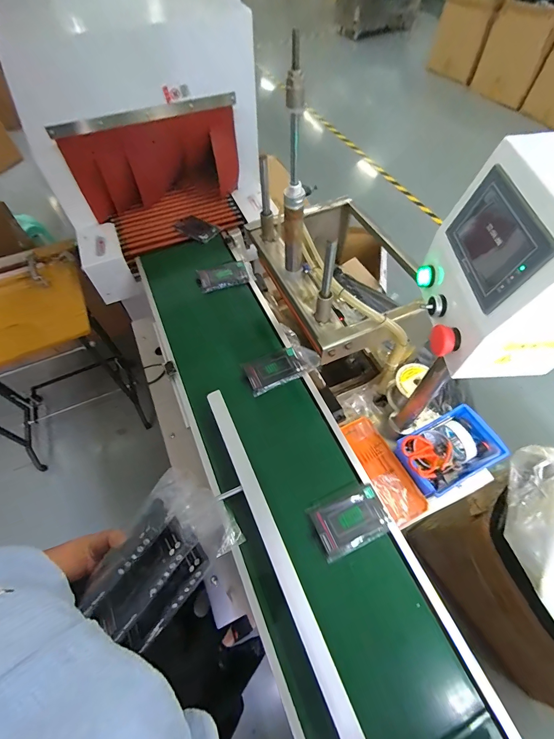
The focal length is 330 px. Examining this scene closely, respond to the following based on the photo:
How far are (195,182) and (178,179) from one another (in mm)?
59

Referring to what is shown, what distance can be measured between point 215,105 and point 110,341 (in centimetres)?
94.1

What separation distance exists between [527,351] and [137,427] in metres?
1.525

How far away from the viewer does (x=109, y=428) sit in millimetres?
1529

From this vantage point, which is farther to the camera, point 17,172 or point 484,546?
point 17,172

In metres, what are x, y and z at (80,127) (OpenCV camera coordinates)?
(-0.484, -0.596, 0.818)

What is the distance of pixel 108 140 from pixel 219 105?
0.318 metres

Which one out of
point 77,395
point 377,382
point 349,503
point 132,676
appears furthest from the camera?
point 77,395

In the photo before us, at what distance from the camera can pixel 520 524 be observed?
0.800m

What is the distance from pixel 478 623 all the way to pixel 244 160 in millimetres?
1728

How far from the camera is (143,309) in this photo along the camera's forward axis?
115.6 centimetres

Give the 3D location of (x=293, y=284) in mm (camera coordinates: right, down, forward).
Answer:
(34, -175, 681)

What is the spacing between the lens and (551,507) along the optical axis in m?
0.785

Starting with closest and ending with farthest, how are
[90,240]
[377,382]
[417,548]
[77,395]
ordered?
[377,382] → [90,240] → [417,548] → [77,395]

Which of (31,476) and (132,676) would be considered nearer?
(132,676)

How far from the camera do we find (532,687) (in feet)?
3.239

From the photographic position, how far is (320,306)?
60.9 cm

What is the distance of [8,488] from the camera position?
4.546 ft

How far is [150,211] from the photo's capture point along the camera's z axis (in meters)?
1.120

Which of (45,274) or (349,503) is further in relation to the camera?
(45,274)

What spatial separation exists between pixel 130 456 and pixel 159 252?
39.32 inches

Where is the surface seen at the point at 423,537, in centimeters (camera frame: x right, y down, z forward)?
(55.6, 63.6, 126.1)

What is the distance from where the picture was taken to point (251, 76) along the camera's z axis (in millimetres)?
922
